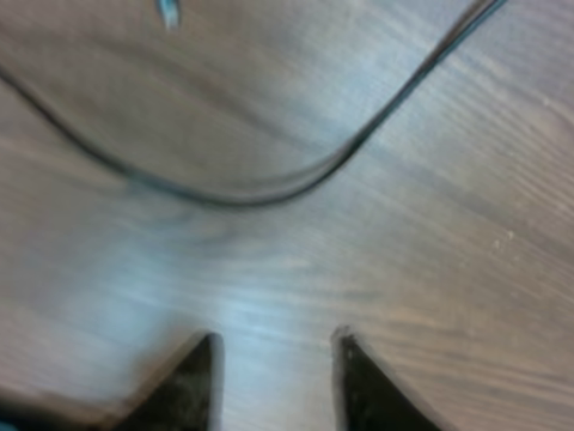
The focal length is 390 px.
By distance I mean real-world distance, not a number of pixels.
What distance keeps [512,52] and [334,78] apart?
10.6 cm

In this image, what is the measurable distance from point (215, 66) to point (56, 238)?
6.11 inches

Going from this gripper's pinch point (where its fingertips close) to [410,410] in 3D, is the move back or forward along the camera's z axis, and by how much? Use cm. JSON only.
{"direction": "back", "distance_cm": 3.4}

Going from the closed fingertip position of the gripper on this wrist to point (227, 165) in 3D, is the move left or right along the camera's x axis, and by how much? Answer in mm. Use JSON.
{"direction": "left", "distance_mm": 35}

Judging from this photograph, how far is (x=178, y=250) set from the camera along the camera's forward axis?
0.26 metres

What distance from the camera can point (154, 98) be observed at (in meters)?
0.23

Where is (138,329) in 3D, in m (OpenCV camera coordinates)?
(-0.109, 0.084, 0.283)

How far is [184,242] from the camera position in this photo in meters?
0.26

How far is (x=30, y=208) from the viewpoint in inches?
9.77

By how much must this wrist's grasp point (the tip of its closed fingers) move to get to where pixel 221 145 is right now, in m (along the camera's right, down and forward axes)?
(-0.038, -0.077, 0.145)

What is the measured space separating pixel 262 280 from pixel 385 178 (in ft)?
0.36

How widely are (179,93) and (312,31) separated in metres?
0.09

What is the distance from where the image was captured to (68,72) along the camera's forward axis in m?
0.22

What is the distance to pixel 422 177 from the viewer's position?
252 millimetres

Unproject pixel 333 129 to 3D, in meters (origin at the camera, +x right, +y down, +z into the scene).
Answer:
(0.028, -0.052, 0.239)

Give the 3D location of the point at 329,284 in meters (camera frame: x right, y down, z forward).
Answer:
(0.030, 0.049, 0.276)

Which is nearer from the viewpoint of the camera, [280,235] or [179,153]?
[179,153]

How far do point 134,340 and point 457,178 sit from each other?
0.835 feet

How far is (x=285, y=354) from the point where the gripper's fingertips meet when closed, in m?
0.21

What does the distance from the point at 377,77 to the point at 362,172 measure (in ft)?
0.19

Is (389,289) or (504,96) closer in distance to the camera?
(504,96)

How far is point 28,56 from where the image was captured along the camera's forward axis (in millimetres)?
218

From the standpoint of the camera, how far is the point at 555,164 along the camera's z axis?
0.25 m

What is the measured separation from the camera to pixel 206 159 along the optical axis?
24.3 centimetres
